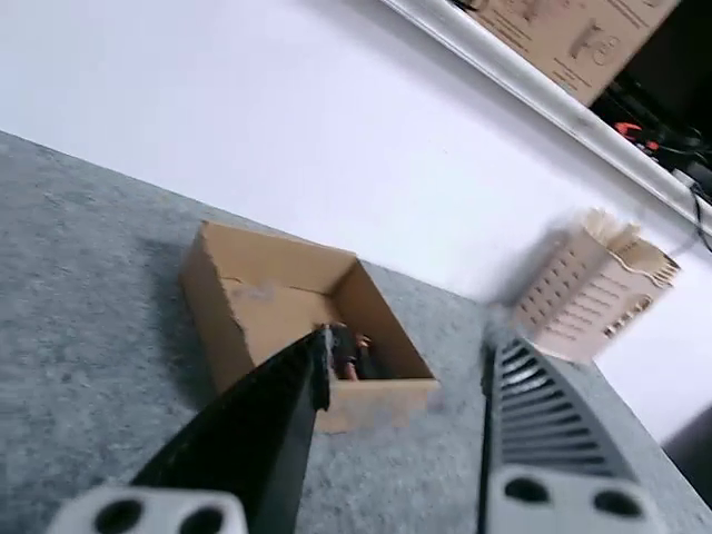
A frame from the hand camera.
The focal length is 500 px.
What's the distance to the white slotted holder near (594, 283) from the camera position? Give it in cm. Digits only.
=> 64.6
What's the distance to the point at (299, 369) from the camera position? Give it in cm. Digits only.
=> 11.7
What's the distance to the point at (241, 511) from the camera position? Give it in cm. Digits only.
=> 7.2
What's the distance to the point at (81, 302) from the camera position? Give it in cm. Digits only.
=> 31.8
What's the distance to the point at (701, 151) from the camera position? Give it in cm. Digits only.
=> 70.7
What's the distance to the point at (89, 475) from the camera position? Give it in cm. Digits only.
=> 23.7
